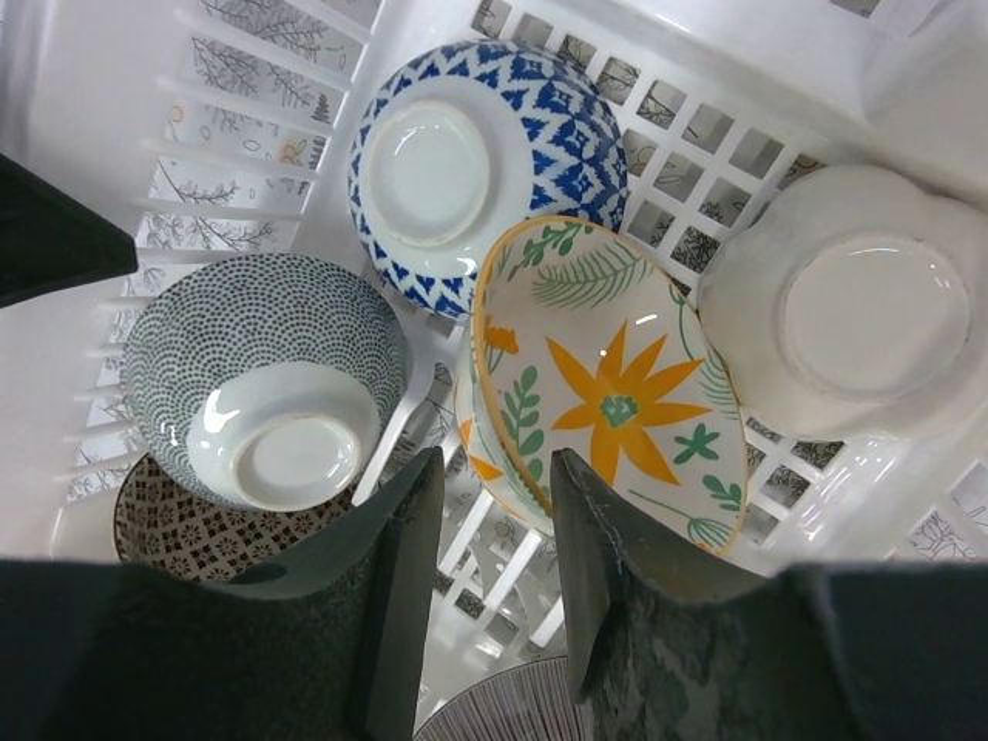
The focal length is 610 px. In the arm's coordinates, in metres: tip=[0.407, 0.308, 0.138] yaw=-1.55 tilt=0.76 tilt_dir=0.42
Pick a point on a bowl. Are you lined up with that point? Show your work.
Bowl: pixel (488, 135)
Going straight down, the gripper lands at: (562, 401)
Offset right in the picture: about -0.027 m
Offset up in the picture: about 0.089 m
Picture right, in the arm's axes = (cos(yaw), sin(yaw)) = (cos(-1.55), sin(-1.55)) = (0.021, -1.000)
Picture up, in the arm's axes = (-sin(yaw), cos(yaw)) = (1.000, 0.021)
Move = offset right * picture right + offset up * picture up = -0.027 * (0.021, -1.000) + 0.089 * (1.000, 0.021) = (0.088, 0.029) m
Goal = tip + move = (0.407, 0.308) + (0.088, 0.029) = (0.495, 0.337) m
Distance to move = sqrt(0.088^2 + 0.029^2) = 0.093 m
Lined up (within 0.02 m)? 0.093 >= 0.02, so no
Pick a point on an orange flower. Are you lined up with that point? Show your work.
Orange flower: pixel (622, 405)
Going straight down, the gripper lands at: (562, 401)
Offset right in the picture: about 0.018 m
Offset up in the picture: about -0.003 m
Picture right, in the arm's axes = (cos(yaw), sin(yaw)) = (cos(-1.55), sin(-1.55)) = (0.021, -1.000)
Picture up, in the arm's axes = (-sin(yaw), cos(yaw)) = (1.000, 0.021)
Move = offset right * picture right + offset up * picture up = 0.018 * (0.021, -1.000) + (-0.003) * (1.000, 0.021) = (-0.003, -0.018) m
Goal = tip + move = (0.407, 0.308) + (-0.003, -0.018) = (0.404, 0.290) m
Distance to move = sqrt((-0.003)^2 + (-0.018)^2) = 0.018 m
Lined up (within 0.02 m)? 0.018 < 0.02, so yes
